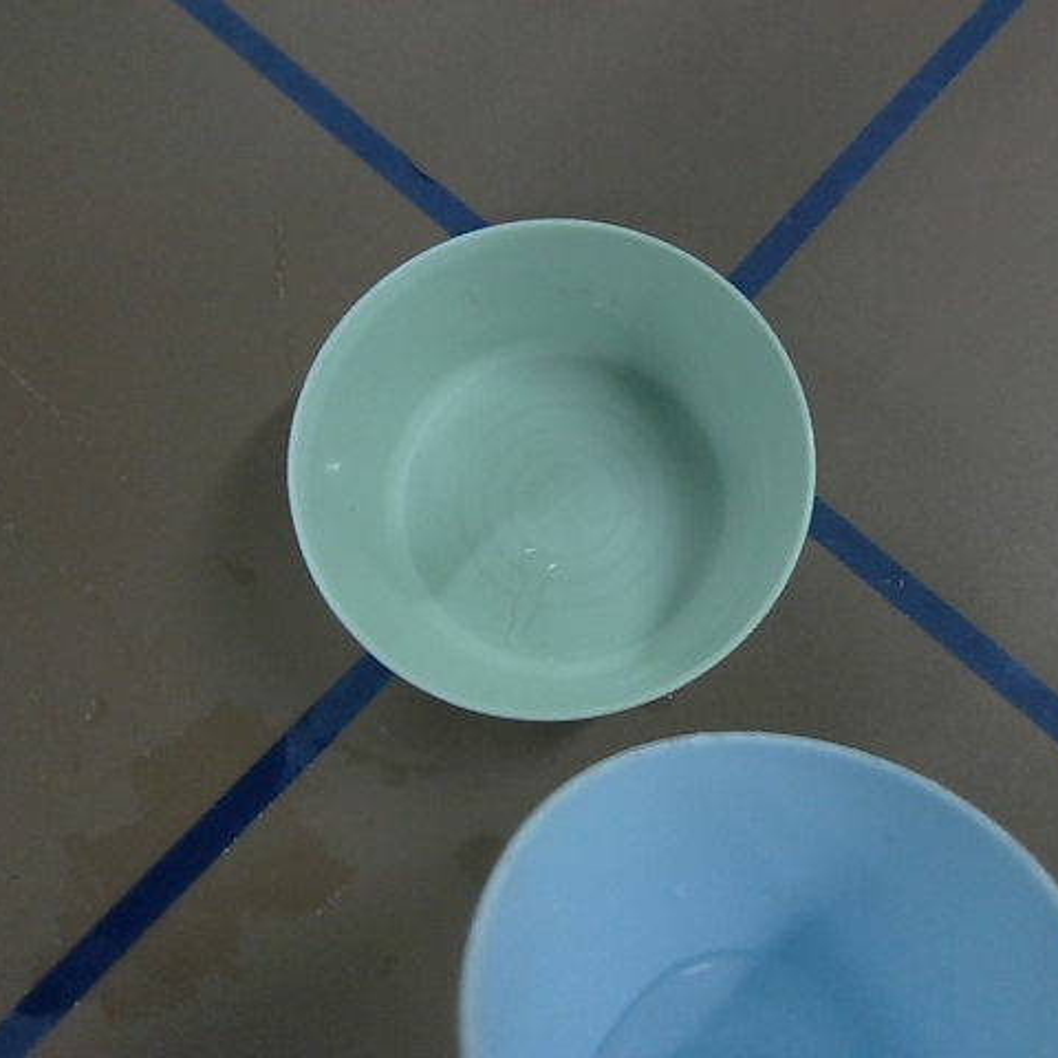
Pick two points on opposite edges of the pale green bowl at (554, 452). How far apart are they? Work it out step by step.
Physical span ≈ 12.0 cm
Opposite edges: (289, 469), (812, 469)
Span in pixels = 812 - 289 = 523 px
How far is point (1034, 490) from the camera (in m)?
0.280
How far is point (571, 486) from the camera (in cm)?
27.3
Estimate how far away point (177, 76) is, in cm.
30.8
